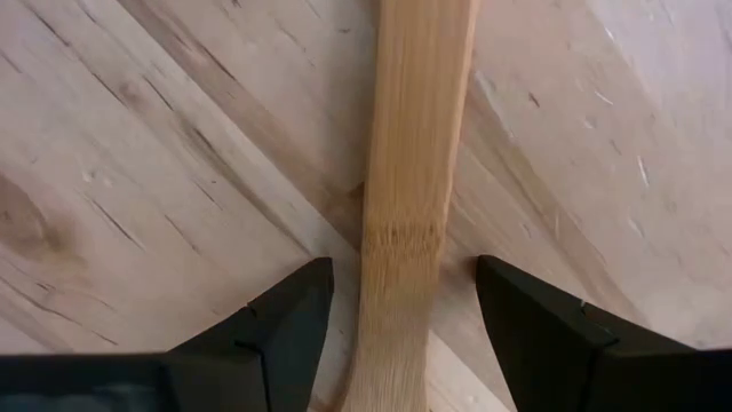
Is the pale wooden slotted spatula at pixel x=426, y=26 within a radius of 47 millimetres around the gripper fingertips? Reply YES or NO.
NO
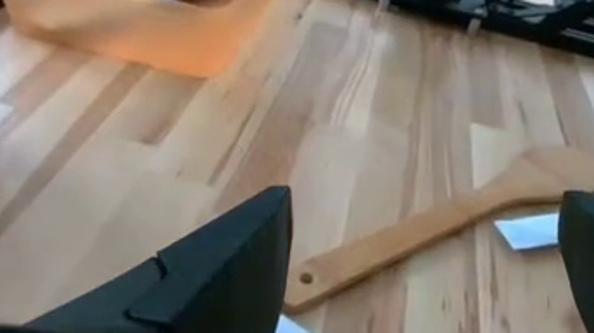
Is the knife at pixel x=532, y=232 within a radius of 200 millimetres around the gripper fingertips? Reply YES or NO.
NO
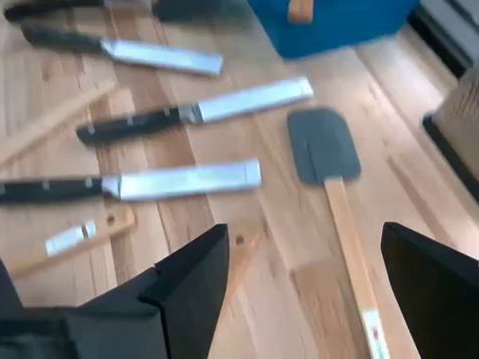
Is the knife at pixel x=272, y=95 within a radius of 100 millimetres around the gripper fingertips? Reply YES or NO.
NO
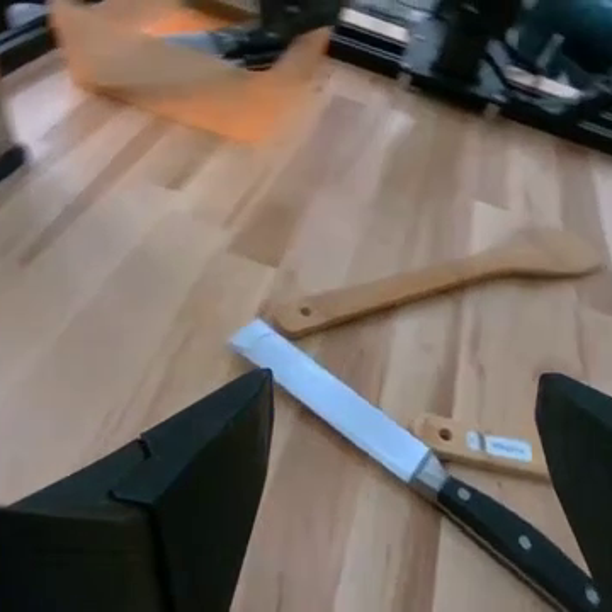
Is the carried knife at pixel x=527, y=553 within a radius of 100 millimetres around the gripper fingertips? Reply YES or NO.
NO
